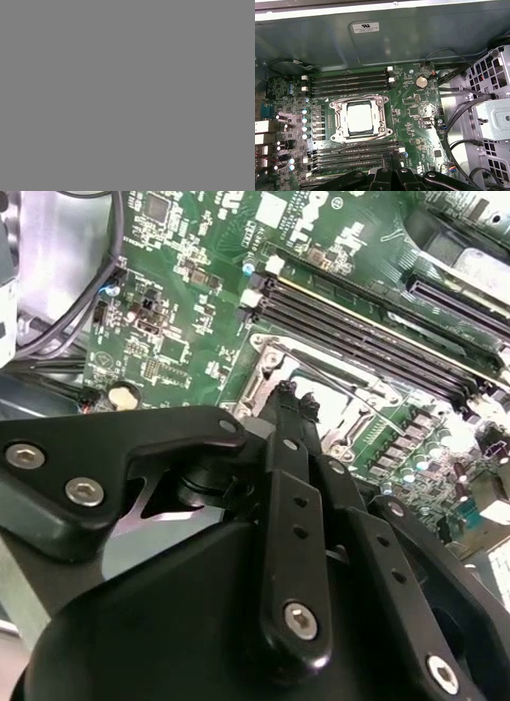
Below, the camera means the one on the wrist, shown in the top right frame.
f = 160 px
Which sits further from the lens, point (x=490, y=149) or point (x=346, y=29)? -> point (x=490, y=149)
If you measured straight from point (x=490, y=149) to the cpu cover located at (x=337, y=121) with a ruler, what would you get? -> 25.5 cm
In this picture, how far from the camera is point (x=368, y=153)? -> 25.4 cm
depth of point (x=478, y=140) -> 27.7 cm
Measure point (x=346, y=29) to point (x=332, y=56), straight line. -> 7.2 cm
